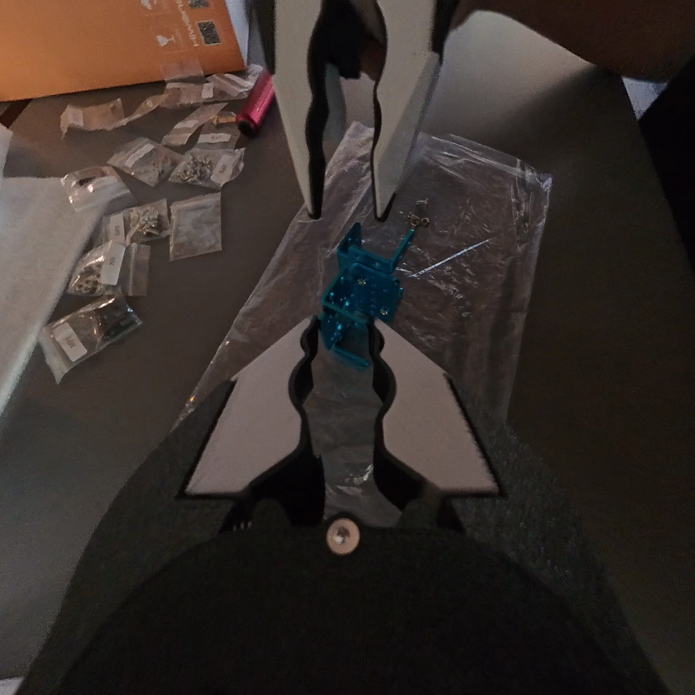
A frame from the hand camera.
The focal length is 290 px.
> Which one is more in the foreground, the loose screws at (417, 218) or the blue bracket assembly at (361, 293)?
The blue bracket assembly.
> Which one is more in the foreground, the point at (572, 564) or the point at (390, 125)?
The point at (572, 564).
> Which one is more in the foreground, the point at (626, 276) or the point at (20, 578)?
The point at (20, 578).
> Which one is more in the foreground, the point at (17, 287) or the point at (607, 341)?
The point at (607, 341).
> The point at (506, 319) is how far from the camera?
0.185m.
